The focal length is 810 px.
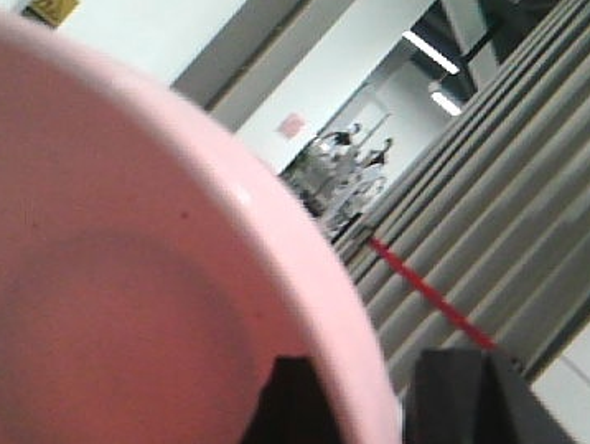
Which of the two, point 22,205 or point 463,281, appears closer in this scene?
point 22,205

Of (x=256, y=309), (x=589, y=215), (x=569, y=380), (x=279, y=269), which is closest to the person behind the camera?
(x=279, y=269)

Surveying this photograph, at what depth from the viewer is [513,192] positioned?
3.78m

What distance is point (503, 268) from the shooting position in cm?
375.3

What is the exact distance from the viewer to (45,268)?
158 millimetres

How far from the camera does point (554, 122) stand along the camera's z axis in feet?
12.32

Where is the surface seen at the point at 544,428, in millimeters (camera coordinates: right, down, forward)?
(29, 24, 92)

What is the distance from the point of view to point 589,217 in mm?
3594

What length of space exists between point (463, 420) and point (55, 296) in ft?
0.29

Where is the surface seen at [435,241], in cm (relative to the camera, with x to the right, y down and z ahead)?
(68.8, 9.8, 392.4)

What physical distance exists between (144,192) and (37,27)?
41 millimetres

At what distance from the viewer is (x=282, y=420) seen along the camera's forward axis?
0.10 metres

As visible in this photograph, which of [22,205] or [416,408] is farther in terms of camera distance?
[22,205]

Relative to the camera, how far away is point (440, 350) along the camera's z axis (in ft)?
0.38

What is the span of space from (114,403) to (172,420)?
12mm

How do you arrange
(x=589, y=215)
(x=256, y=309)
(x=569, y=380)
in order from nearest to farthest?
(x=256, y=309) < (x=569, y=380) < (x=589, y=215)

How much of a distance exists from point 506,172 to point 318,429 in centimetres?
385.9

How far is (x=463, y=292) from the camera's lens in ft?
12.52

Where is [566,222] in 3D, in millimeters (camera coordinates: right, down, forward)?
(1245, 1, 3641)

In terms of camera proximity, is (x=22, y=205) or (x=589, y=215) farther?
(x=589, y=215)

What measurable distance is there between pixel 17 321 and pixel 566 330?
3665 mm

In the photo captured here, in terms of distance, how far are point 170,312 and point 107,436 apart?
0.03 m

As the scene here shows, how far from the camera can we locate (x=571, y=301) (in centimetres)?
357.5
